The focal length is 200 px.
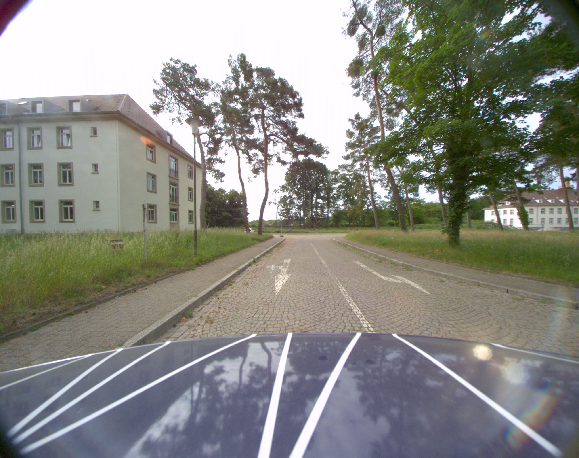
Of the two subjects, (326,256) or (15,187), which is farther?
(15,187)

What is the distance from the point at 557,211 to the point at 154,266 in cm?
13152

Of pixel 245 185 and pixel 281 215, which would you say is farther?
pixel 281 215

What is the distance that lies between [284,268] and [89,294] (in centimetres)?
544

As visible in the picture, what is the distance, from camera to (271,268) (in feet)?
25.7

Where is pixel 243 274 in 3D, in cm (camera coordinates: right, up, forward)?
(-167, -153, 721)

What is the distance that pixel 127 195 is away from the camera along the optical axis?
20.0 metres

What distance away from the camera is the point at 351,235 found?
75.9ft

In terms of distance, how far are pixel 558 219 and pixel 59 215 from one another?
140587 millimetres

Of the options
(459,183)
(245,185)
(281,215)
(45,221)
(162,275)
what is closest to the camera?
(162,275)

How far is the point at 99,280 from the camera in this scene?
4581 millimetres

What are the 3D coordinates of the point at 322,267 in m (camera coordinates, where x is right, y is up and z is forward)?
(1.30, -1.47, 8.21)

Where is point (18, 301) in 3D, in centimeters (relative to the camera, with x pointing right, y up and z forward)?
(-447, -116, 335)

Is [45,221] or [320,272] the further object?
[45,221]

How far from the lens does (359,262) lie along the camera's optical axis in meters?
9.70

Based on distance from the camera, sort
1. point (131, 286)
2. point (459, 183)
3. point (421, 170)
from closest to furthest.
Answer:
point (131, 286) < point (459, 183) < point (421, 170)

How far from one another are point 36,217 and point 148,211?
9449 mm

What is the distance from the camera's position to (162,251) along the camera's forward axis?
287 inches

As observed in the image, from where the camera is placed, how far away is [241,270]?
7474 millimetres

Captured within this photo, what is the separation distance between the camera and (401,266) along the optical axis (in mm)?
8271

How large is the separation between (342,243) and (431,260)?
408 inches

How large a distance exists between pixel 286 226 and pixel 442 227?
7116 cm

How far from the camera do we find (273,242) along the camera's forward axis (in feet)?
69.3
